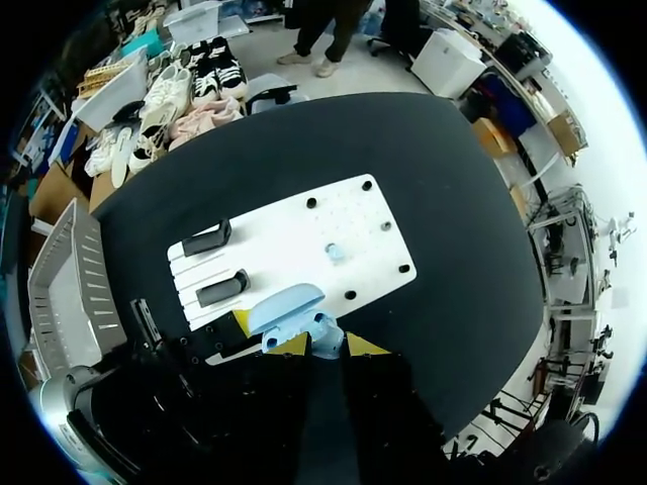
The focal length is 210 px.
In this picture, how far from the camera is point (312,417)?
a) 10.5 cm
b) 48.9 cm
c) 4.9 cm
d) 22.7 cm
d
What's the range from the camera to the white board at pixel (292,226)?
a) 25.4 cm
b) 7.7 cm
c) 11.4 cm
d) 17.1 cm
a
If I'm looking through this camera, how far away is point (303,78)?
a) 80.2 cm
b) 125.9 cm
c) 197.6 cm
b
The white board at pixel (292,226) and point (182,116): distance?
a) 67.7 cm
b) 34.5 cm
c) 48.3 cm
d) 24.6 cm
a
What is the depth value of point (201,319)?
a) 21.8 cm
b) 34.7 cm
a
